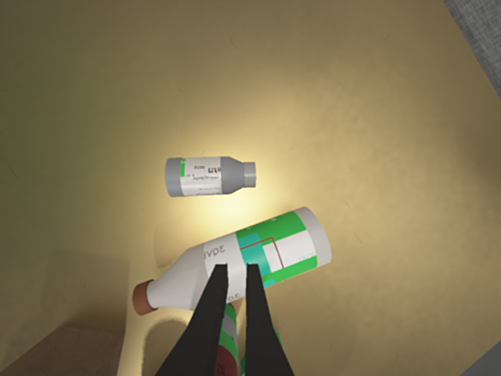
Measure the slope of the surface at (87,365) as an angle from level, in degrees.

90 degrees

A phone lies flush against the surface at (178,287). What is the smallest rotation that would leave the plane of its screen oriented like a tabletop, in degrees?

31 degrees

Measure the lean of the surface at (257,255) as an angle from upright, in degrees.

71 degrees

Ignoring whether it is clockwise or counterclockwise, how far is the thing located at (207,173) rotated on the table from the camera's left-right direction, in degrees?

2 degrees

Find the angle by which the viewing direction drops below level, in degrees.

85 degrees

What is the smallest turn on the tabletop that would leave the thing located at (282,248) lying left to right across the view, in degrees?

19 degrees

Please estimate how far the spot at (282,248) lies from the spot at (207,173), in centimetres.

10.3 centimeters

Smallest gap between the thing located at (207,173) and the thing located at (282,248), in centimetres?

3.8 centimeters

